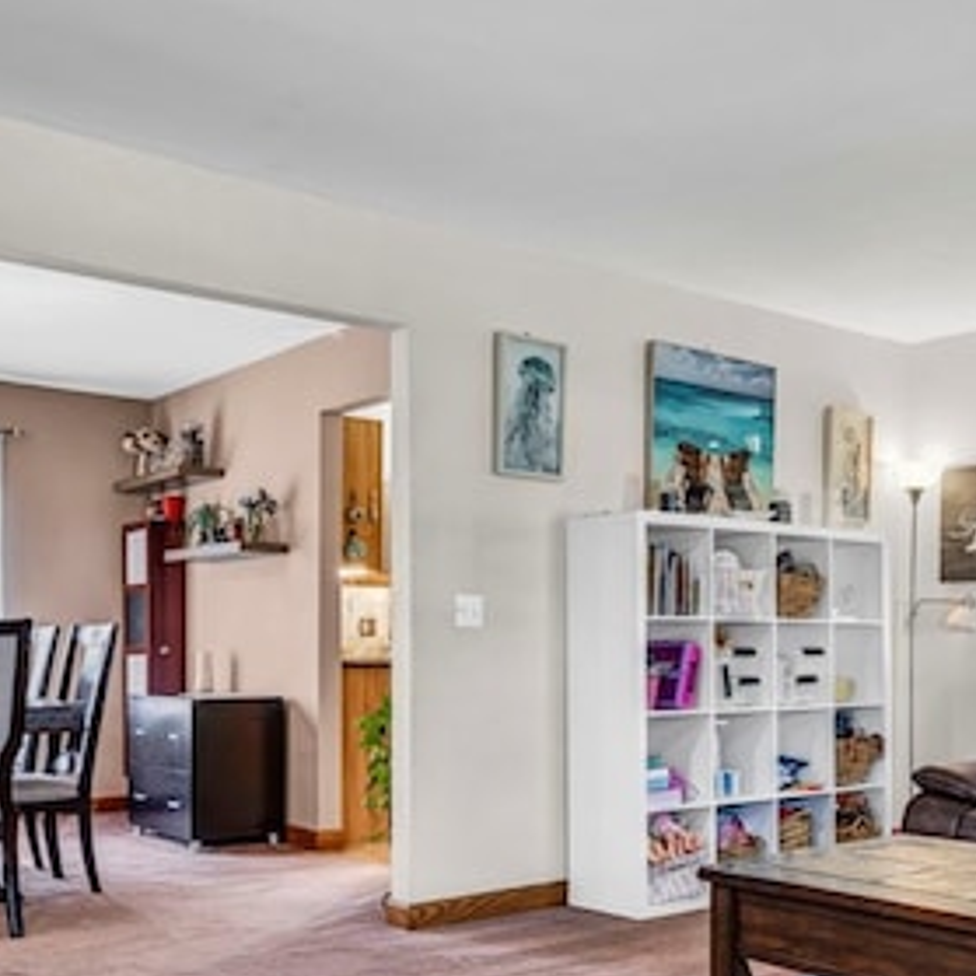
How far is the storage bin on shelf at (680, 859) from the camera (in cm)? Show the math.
Opposite edges: (676, 811), (676, 906)
Physical size ≈ 35.7 cm
Apparent size = 906 − 811 = 95 px
Focal length ≈ 1280 px
Depth = focal length × physical size / apparent size = 1280 × 35.7 / 95 = 481.0 cm
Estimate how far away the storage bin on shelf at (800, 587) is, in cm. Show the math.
Opposite edges: (788, 548), (788, 618)
Physical size ≈ 29.4 cm
Apparent size = 618 − 548 = 70 px
Depth = focal length × physical size / apparent size = 1280 × 29.4 / 70 = 537.6 cm
